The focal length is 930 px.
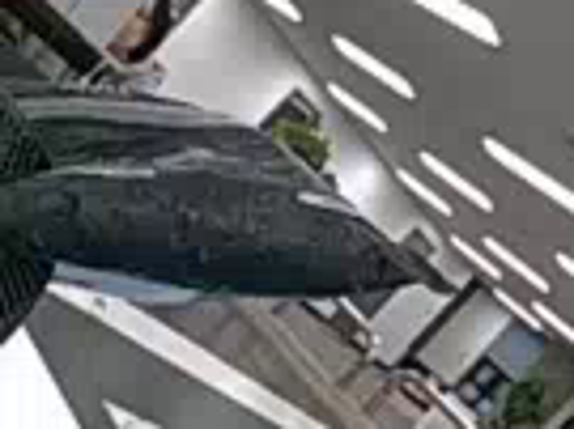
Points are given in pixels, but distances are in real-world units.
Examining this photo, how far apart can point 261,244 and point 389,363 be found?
8.10m

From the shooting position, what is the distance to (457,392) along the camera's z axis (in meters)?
8.14

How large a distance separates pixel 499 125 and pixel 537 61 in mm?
1340

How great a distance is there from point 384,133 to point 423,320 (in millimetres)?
1781

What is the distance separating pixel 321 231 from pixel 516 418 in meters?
8.23

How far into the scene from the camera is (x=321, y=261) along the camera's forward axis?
0.22m

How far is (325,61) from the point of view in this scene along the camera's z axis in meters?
7.72

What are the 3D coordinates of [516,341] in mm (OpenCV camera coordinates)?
(2099, 1164, 8322)

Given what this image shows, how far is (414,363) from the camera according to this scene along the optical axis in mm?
8218

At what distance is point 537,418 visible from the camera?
26.265 ft

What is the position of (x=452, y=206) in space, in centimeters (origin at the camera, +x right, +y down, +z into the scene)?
(142.8, -7.2, 785.6)

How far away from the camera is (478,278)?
8252mm

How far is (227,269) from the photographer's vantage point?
0.710 ft

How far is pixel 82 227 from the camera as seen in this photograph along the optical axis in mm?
201

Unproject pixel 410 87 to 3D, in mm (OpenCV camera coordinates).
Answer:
(1031, -1058, 7623)

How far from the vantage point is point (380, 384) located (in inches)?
315.51
